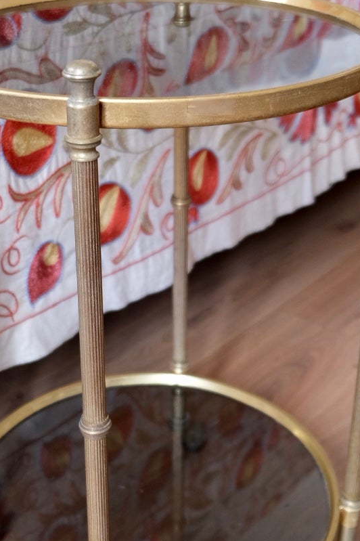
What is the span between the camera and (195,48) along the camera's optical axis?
27.2 inches

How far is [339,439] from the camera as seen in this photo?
38.6 inches

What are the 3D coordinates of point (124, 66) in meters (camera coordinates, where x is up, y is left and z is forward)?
(0.15, 0.04, 0.65)

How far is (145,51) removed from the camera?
682 millimetres

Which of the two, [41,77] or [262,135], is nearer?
[41,77]

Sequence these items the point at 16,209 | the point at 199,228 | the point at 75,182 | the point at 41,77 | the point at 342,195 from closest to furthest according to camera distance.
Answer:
the point at 75,182 < the point at 41,77 < the point at 16,209 < the point at 199,228 < the point at 342,195

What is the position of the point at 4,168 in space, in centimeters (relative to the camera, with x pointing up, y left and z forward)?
(10, 17, 87)

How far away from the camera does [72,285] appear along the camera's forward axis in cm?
99

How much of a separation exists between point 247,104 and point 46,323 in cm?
52

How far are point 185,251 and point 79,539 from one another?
11.7 inches

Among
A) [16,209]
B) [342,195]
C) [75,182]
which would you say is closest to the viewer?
[75,182]

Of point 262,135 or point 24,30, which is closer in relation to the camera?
point 24,30

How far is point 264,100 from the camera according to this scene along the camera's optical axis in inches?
20.5

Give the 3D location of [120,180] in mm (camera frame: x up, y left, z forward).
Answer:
(99, 65, 997)

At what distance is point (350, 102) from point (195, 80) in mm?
763

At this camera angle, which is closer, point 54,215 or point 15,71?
point 15,71

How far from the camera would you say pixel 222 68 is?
0.64 meters

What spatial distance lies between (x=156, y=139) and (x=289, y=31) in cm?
35

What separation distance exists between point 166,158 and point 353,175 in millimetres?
656

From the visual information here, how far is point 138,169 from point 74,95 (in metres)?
0.54

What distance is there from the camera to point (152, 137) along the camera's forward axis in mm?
1022

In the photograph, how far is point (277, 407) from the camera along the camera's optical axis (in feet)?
2.96

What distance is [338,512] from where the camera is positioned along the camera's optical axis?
2.60ft
